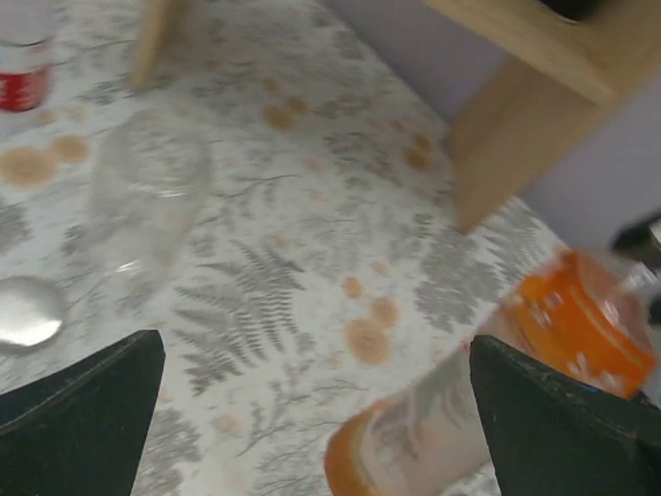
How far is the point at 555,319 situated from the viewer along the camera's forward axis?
201mm

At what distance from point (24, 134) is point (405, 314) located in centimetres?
36.6

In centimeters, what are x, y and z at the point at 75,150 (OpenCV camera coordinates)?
(-21.2, -8.1, 43.6)

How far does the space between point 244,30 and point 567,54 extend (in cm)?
36.5

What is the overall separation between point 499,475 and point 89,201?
38.5cm

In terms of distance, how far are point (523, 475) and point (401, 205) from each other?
49.8 centimetres

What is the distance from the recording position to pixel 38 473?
0.274ft

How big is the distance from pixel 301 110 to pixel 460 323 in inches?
11.59

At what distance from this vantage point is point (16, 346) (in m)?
0.328

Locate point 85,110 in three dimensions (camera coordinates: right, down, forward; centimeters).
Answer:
(-21.6, -12.1, 46.4)

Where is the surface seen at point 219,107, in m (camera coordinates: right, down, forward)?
(-0.114, -0.143, 0.545)

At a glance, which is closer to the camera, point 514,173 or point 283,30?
point 514,173

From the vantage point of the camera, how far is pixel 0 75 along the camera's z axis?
37.2 centimetres

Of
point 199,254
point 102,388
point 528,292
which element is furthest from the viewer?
point 199,254

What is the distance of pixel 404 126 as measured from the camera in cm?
68.7

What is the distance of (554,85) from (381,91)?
0.232 metres

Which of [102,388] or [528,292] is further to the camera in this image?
[528,292]

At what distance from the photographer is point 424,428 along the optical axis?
24.0 cm

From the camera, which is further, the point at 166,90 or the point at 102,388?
the point at 166,90

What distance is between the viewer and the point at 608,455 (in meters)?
0.077

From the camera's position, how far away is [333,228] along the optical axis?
526mm

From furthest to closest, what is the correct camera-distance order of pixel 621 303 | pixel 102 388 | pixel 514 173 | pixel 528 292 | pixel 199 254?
pixel 514 173 → pixel 199 254 → pixel 528 292 → pixel 621 303 → pixel 102 388

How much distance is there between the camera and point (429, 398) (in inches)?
9.51
